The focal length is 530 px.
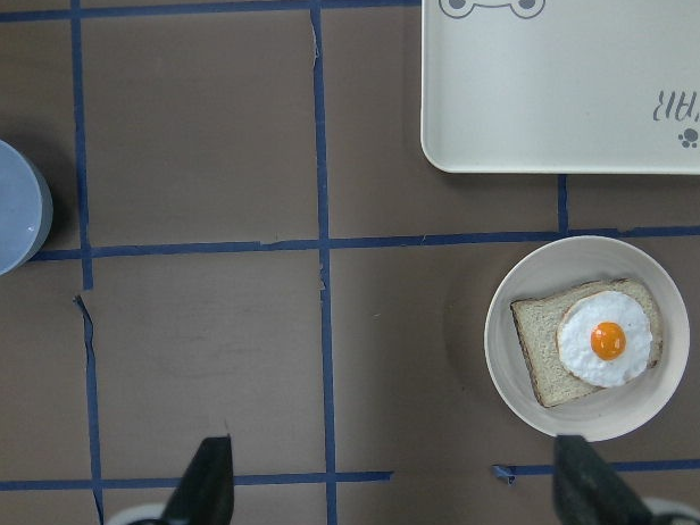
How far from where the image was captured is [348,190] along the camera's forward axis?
0.526 metres

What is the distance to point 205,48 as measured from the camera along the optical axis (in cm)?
52.1

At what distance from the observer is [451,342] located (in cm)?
53.0

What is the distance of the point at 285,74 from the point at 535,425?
1.375ft

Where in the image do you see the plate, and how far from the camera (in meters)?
(594, 425), 0.515 meters

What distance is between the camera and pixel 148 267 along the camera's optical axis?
528mm

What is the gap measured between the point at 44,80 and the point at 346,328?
0.390 meters

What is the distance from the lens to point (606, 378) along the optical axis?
1.648 ft

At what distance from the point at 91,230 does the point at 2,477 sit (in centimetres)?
27.0

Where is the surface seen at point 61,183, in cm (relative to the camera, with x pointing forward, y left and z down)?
(52.5, 28.8, -7.9)

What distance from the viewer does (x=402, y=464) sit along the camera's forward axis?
0.534m

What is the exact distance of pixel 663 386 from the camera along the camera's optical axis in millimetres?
508

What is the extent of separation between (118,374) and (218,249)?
162 millimetres

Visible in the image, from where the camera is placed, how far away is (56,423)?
53.3cm

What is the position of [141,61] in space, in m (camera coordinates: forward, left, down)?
(0.522, 0.207, -0.199)
